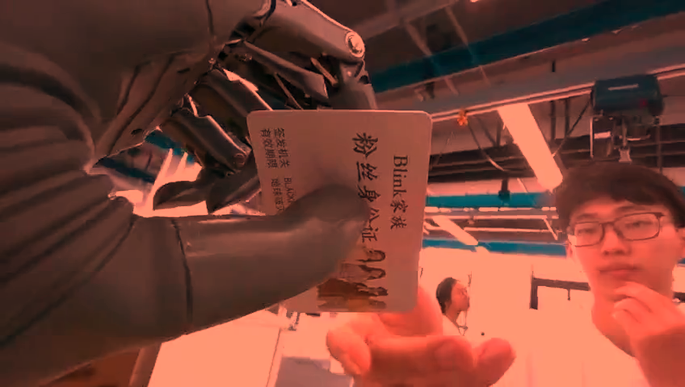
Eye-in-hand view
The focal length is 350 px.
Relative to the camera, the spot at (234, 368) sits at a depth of 55 centimetres.
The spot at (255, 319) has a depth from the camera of 55 centimetres.
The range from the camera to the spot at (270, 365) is 60 centimetres.
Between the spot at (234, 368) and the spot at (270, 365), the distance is 7 centimetres.
